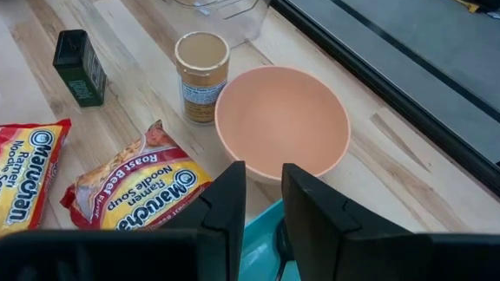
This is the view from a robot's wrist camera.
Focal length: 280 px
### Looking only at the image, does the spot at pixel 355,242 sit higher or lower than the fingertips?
lower

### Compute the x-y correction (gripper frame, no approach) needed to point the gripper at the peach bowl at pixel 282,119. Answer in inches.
1.8 right and 2.6 down

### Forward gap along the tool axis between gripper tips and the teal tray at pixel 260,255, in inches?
5.2

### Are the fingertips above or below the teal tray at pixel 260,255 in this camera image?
above

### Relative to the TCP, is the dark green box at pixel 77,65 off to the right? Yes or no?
no

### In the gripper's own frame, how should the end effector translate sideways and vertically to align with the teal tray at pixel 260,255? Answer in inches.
0.5 right and 6.9 down

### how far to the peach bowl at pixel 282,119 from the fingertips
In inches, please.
10.6

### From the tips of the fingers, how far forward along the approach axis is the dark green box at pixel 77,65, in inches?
8.7

